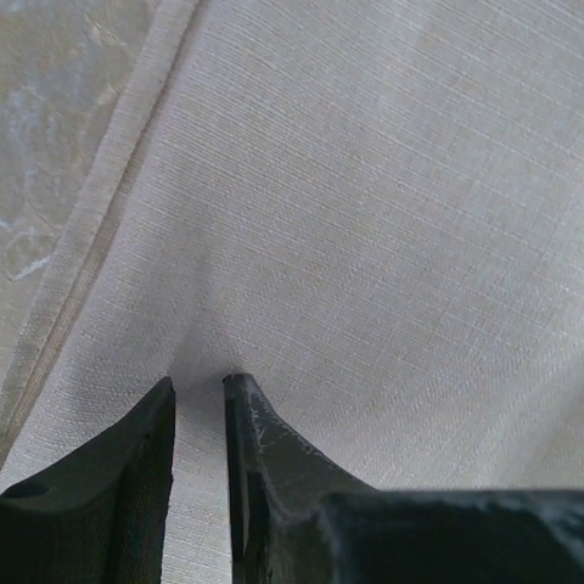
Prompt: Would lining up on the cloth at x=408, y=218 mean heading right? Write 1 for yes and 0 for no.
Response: 1

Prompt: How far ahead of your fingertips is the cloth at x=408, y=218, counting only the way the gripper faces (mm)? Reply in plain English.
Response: The cloth at x=408, y=218 is 31 mm ahead.

